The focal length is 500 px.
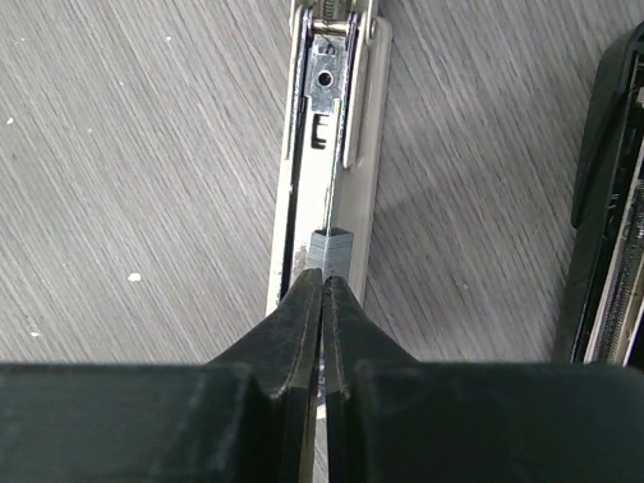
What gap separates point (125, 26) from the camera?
18.1cm

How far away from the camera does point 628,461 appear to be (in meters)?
0.030

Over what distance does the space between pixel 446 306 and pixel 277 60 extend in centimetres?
10.8

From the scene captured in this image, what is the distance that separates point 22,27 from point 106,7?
0.123 feet

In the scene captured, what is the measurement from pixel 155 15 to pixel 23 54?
0.059 metres

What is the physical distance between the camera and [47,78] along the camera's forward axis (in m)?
0.193

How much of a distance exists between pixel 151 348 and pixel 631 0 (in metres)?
0.218

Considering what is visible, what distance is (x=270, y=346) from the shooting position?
0.090 metres

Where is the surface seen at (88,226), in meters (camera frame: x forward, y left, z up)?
(0.208, 0.097, 0.006)

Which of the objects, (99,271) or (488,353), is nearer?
(488,353)

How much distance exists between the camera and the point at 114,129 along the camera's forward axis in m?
0.194

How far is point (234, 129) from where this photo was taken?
184mm

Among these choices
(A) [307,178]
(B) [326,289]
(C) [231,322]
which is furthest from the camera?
(C) [231,322]

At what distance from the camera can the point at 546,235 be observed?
0.172 m

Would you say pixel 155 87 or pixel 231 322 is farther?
pixel 231 322

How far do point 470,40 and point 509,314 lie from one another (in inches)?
3.82

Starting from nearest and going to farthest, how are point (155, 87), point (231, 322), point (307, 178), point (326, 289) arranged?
point (326, 289) < point (307, 178) < point (155, 87) < point (231, 322)

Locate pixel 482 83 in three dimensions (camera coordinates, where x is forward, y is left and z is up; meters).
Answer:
(0.162, -0.053, 0.052)

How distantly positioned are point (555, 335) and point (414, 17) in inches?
4.80

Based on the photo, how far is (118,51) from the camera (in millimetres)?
185

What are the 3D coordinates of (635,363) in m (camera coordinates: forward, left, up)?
(0.151, -0.096, -0.037)

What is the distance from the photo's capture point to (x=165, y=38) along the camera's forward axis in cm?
18.0
